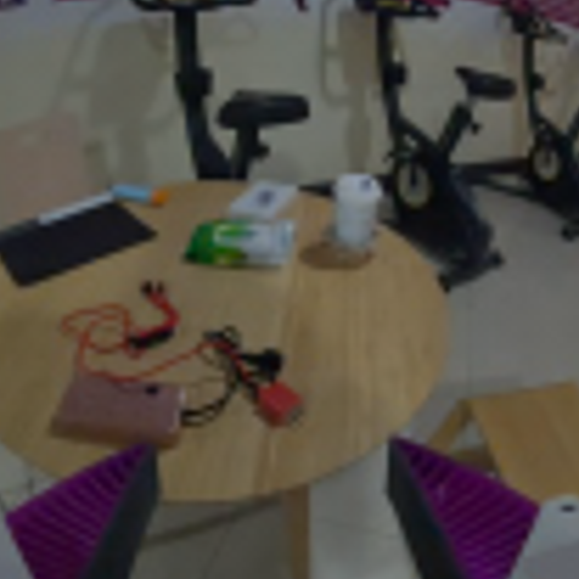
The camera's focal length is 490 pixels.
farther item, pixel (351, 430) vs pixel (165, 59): pixel (165, 59)
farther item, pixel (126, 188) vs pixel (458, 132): pixel (458, 132)
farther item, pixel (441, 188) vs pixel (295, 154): pixel (295, 154)
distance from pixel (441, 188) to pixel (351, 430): 1.90 m
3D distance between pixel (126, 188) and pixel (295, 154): 1.82 m
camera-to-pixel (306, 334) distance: 0.78 m
